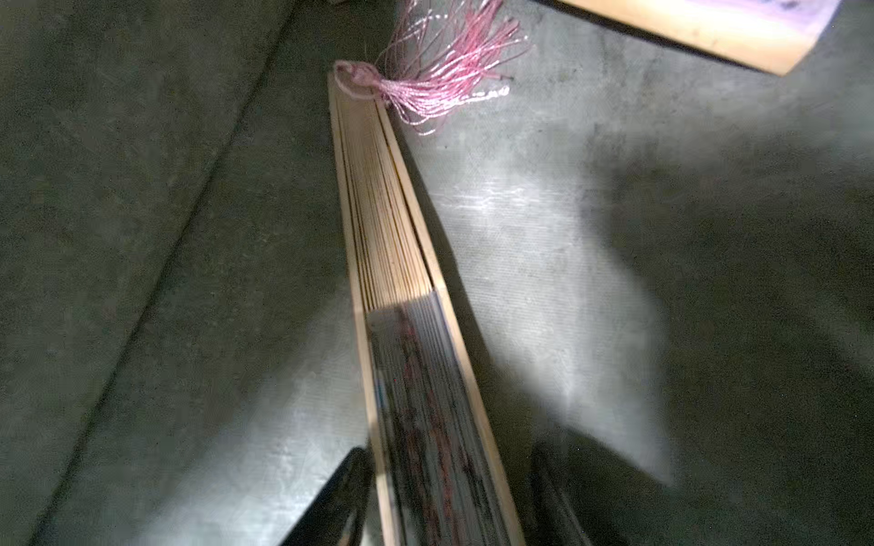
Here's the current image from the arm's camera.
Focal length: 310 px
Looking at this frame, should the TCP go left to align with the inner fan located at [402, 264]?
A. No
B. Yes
B
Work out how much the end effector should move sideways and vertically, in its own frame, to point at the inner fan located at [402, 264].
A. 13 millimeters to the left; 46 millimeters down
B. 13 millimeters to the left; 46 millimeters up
B
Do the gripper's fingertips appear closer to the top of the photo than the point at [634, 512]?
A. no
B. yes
B
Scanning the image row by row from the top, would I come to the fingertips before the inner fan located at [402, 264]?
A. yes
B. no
B
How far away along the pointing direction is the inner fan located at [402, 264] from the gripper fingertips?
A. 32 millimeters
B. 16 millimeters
A
